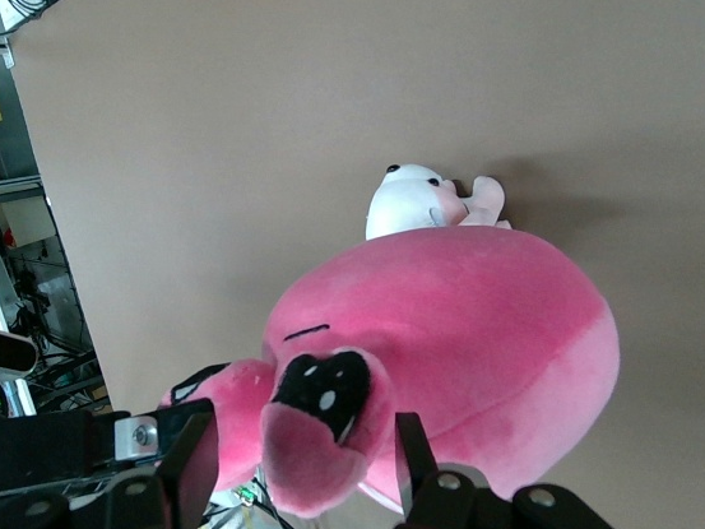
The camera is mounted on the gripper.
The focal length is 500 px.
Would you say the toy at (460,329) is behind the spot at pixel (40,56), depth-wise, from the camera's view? Nope
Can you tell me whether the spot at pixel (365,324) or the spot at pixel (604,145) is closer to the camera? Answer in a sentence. Checking the spot at pixel (365,324) against the spot at pixel (604,145), the one with less depth is the spot at pixel (365,324).
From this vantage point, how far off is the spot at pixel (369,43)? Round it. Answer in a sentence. The estimated depth of the spot at pixel (369,43) from the camera is 62 cm.
